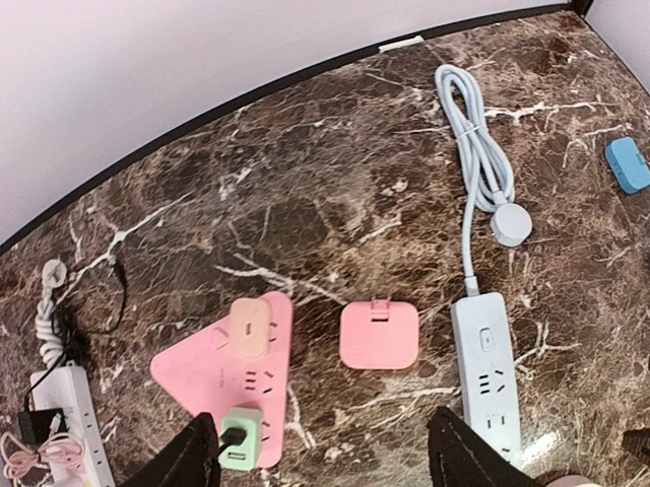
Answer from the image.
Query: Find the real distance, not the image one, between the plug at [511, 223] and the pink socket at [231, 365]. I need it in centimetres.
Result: 26.3
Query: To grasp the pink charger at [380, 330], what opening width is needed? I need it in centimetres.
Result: 6.5
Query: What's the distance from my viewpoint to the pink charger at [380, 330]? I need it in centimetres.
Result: 27.8
